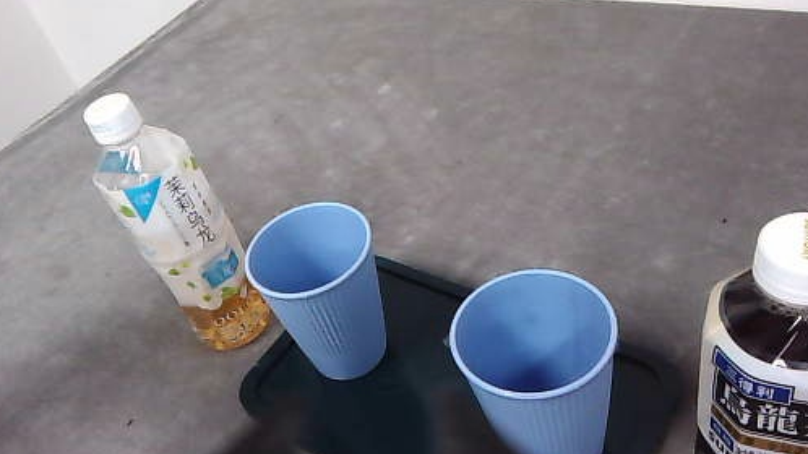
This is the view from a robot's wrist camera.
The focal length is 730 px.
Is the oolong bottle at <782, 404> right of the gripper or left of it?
Right.

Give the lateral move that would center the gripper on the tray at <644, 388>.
From here, 17.2 cm to the right.

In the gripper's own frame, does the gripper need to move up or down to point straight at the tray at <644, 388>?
For pointing at the tray at <644, 388>, the required vertical shift in the gripper frame is down.

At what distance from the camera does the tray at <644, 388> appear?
45.2 cm, roughly.

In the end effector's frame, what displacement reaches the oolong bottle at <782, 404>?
It's 14.2 cm to the right, 7.2 cm down and 11.0 cm forward.

